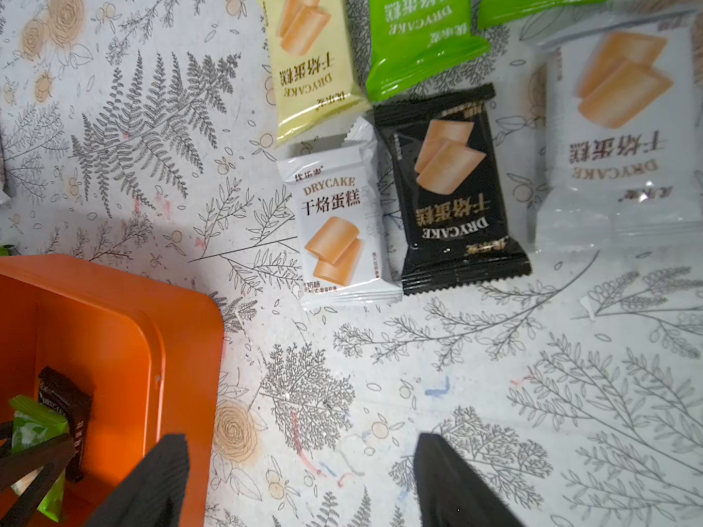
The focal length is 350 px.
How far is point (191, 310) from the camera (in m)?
0.207
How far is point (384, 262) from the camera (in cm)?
17.5
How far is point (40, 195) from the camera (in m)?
0.288
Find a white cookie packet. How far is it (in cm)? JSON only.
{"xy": [623, 197], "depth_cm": 13.8}
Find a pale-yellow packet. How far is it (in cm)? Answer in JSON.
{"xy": [303, 4], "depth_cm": 17.9}
